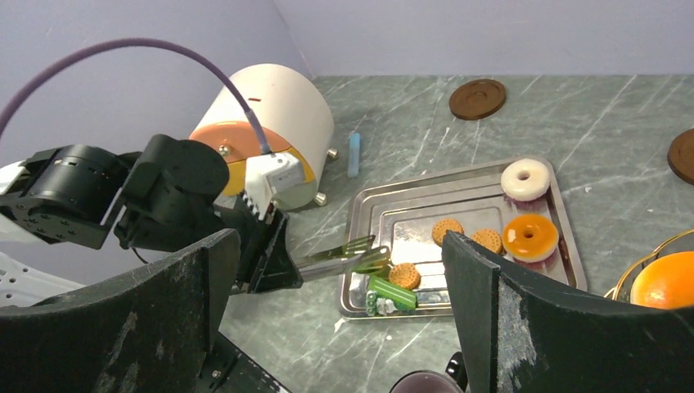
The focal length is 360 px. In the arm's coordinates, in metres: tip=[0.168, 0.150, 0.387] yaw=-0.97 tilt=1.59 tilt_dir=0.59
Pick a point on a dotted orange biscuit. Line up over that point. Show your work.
Dotted orange biscuit: pixel (403, 276)
Going straight down, the gripper lands: below the picture
Offset right in the picture ≈ -0.073 m
Offset up in the picture ≈ 0.180 m
Picture right, in the arm's axes = (cos(yaw), sin(yaw)) = (cos(-0.97), sin(-0.97)) = (0.565, -0.825)
Picture up, in the arm's axes = (-sin(yaw), cos(yaw)) = (0.825, 0.565)
Move = offset right · picture right + offset up · picture up = -0.073 · (0.565, -0.825) + 0.180 · (0.825, 0.565) = (0.107, 0.162) m
Goal = tip + move = (0.168, 0.150) + (0.107, 0.162) = (0.275, 0.312) m
Length of the move = √(0.107² + 0.162²) = 0.194 m
Already lined up (within 0.02 m)? 0.194 ≥ 0.02, so no
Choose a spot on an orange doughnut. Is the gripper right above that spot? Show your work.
Orange doughnut: pixel (531, 233)
Going straight down, the gripper lands: below the picture
Offset right in the picture ≈ 0.116 m
Offset up in the picture ≈ 0.196 m
Picture right, in the arm's axes = (cos(yaw), sin(yaw)) = (cos(-0.97), sin(-0.97)) = (0.565, -0.825)
Picture up, in the arm's axes = (-sin(yaw), cos(yaw)) = (0.825, 0.565)
Move = offset right · picture right + offset up · picture up = 0.116 · (0.565, -0.825) + 0.196 · (0.825, 0.565) = (0.227, 0.015) m
Goal = tip + move = (0.168, 0.150) + (0.227, 0.015) = (0.395, 0.165) m
Length of the move = √(0.227² + 0.015²) = 0.227 m
Lined up (within 0.02 m)? 0.227 ≥ 0.02, so no
